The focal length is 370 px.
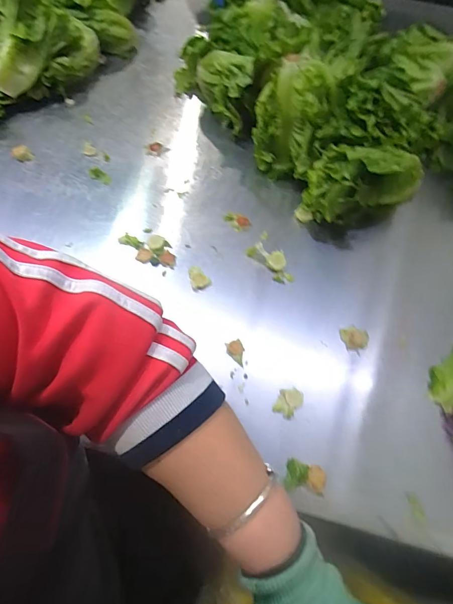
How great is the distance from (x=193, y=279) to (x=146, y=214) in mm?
132

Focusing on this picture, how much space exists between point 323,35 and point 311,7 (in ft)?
0.604

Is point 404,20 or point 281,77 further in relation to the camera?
point 404,20

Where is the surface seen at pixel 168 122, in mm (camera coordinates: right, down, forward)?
(-102, -319, 659)

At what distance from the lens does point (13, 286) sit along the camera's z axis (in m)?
0.194

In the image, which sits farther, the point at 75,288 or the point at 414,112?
the point at 414,112

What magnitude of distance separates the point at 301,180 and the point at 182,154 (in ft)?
0.662

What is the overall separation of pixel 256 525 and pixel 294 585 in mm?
44

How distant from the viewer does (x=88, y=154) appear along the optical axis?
0.612m

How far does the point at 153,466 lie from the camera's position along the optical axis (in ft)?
0.782

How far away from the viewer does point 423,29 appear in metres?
0.744

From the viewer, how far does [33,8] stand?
1.932 feet

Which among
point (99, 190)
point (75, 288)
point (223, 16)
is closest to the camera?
point (75, 288)

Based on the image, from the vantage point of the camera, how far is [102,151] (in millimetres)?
616

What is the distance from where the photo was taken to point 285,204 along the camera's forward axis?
1.947 ft

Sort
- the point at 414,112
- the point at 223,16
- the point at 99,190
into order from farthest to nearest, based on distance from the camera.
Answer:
the point at 223,16, the point at 99,190, the point at 414,112

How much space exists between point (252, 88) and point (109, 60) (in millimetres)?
341

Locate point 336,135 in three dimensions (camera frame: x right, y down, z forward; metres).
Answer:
(0.157, -0.237, 0.529)

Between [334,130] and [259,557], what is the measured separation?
1.698ft

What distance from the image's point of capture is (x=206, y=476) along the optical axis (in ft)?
0.769

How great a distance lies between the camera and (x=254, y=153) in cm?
59.8

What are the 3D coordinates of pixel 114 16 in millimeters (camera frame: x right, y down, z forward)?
(-211, -536, 698)

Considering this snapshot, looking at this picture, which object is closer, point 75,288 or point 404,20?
point 75,288
